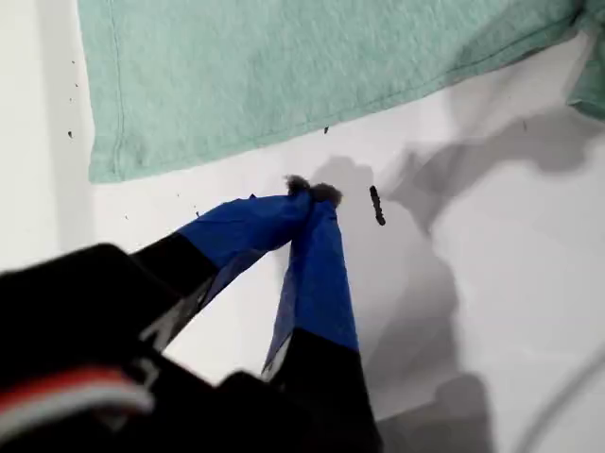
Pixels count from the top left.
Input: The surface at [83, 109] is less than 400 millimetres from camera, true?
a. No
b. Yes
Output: b
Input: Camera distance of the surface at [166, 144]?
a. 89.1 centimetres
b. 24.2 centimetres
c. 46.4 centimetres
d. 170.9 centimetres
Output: b
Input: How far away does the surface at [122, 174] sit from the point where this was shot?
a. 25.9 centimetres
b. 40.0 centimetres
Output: a
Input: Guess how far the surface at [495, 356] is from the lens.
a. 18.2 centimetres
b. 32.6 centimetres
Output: a
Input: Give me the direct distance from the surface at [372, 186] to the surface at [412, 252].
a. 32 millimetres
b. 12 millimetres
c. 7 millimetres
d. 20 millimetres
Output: a
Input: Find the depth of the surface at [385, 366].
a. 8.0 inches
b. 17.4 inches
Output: a
